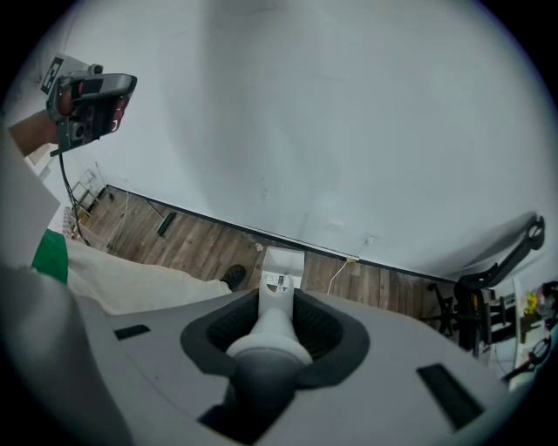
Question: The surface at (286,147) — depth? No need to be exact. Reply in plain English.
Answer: I'd estimate 16 in.

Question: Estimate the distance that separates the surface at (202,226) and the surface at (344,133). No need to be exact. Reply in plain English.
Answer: About 46 in, straight-line.

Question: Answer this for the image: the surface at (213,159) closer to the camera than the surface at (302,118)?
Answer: nope

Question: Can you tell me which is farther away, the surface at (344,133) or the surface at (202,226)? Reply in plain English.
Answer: That would be the surface at (202,226).

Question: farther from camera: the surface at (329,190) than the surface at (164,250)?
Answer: nope

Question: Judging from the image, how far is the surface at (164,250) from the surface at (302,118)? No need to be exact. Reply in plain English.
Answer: The distance is about 53 in.

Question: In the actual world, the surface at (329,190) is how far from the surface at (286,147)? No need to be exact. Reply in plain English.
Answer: Around 9 in.

